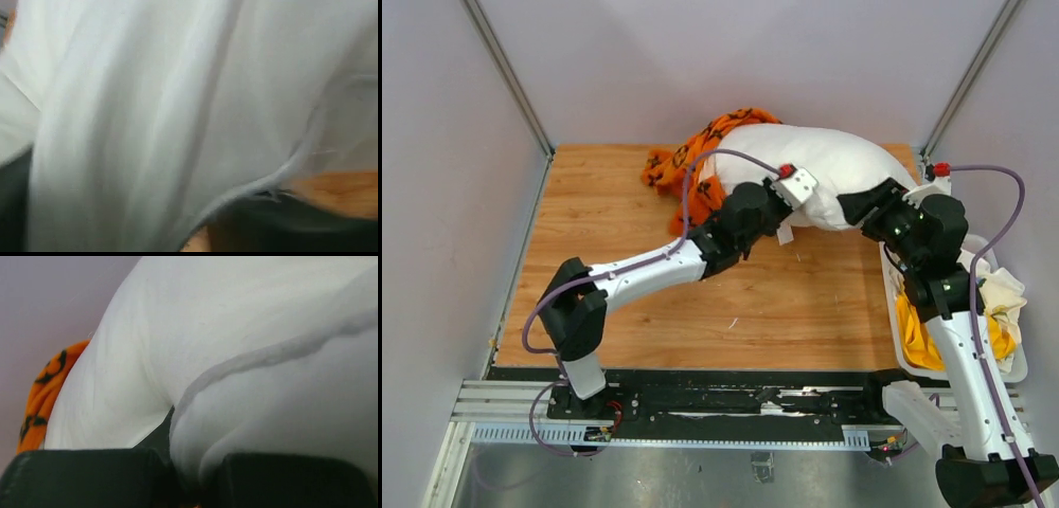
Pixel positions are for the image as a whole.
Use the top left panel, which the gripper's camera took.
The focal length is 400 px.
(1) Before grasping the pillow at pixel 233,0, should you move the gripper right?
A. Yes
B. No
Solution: A
